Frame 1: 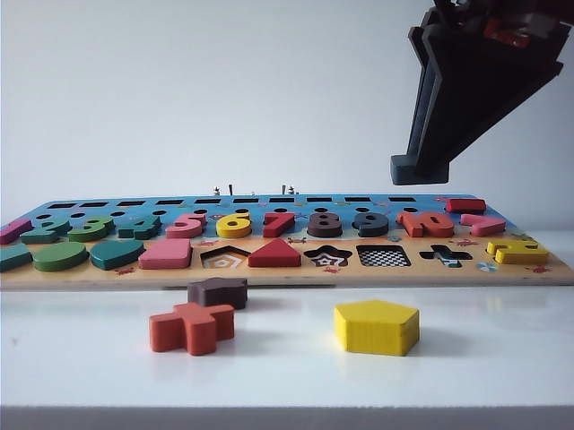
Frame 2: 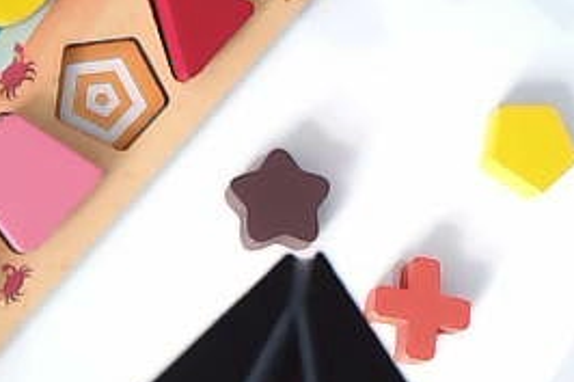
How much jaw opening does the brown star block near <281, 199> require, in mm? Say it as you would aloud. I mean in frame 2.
thirty-five millimetres

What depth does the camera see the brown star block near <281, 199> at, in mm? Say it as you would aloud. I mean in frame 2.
three hundred thirty-three millimetres

